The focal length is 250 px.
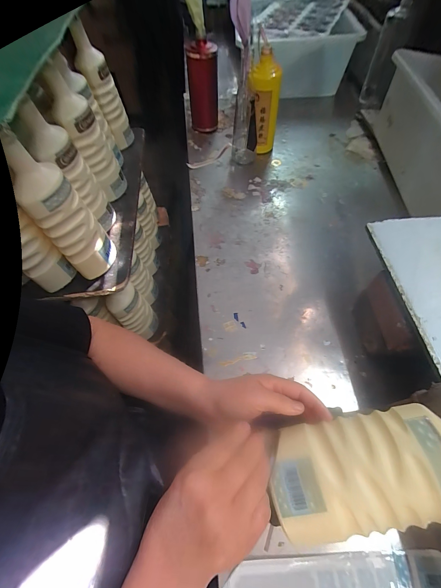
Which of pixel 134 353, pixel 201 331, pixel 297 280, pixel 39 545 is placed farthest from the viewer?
pixel 297 280

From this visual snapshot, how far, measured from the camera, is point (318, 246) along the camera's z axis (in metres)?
0.576

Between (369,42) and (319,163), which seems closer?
(319,163)

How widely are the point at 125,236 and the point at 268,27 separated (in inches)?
25.51

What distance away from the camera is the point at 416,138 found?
0.608 metres

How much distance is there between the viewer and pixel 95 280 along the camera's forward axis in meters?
0.512

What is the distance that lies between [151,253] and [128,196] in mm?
210

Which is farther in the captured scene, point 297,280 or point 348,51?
point 348,51

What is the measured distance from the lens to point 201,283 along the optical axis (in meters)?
0.515

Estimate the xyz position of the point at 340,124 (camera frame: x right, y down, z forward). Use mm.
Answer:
(372, -499, 840)

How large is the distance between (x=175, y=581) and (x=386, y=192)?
0.807 m

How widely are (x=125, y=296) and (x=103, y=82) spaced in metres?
0.447

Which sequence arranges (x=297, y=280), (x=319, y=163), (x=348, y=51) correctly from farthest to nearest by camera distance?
(x=348, y=51) → (x=319, y=163) → (x=297, y=280)

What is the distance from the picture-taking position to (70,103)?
1.601 feet

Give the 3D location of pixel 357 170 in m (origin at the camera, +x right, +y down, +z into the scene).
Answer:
(0.378, -0.320, 0.724)

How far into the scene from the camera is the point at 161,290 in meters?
0.840

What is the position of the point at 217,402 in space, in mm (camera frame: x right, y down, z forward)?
(-4, 129, 264)

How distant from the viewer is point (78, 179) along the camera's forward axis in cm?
48.8

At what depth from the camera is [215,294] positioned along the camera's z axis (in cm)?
50.1

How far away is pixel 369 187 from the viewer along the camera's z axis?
0.671 m

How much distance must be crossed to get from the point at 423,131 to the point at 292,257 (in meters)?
0.372

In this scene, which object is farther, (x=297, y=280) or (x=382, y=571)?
(x=297, y=280)

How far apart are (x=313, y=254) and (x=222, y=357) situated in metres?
0.312
